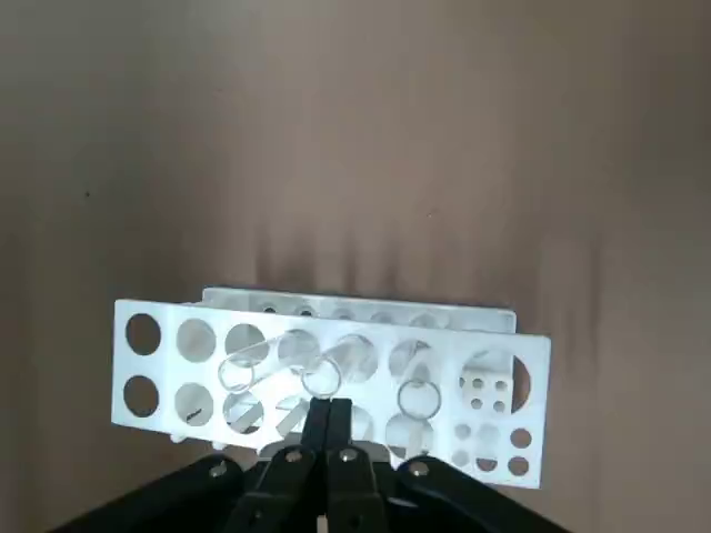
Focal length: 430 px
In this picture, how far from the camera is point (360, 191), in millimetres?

~298 mm

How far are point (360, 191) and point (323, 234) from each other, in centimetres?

~4.0 cm

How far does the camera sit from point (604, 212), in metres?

~0.268 m

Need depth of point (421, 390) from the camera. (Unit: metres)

~0.198 m

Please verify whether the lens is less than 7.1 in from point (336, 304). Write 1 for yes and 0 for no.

0

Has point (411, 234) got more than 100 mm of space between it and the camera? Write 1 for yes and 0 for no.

1

